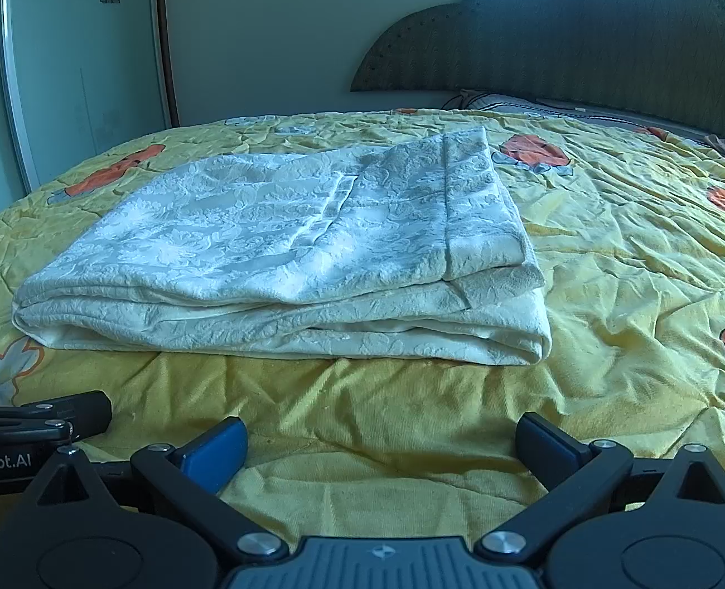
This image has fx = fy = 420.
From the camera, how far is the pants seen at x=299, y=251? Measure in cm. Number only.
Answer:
19.6
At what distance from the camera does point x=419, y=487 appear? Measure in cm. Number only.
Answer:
12.2
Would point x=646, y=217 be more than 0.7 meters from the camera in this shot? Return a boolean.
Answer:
False
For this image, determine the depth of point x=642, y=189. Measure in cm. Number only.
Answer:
37.4
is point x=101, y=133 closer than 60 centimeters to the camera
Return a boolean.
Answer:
False
